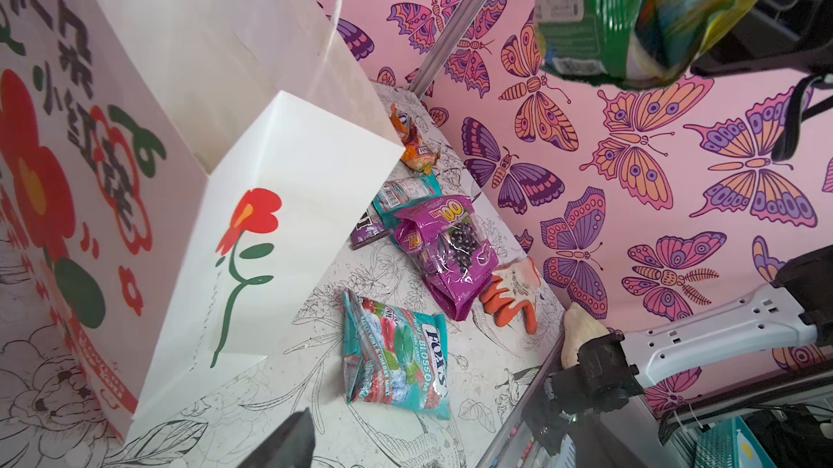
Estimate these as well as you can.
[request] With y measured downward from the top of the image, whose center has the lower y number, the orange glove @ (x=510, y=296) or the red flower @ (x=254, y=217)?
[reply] The red flower.
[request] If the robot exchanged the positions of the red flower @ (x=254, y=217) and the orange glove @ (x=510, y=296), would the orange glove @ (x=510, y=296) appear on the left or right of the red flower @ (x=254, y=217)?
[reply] Left.
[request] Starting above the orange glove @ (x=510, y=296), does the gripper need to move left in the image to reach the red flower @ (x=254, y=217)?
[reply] Yes.
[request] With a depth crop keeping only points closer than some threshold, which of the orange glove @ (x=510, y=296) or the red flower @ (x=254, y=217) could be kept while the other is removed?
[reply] The red flower.
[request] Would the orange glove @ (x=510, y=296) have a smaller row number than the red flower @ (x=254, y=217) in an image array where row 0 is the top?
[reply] No.
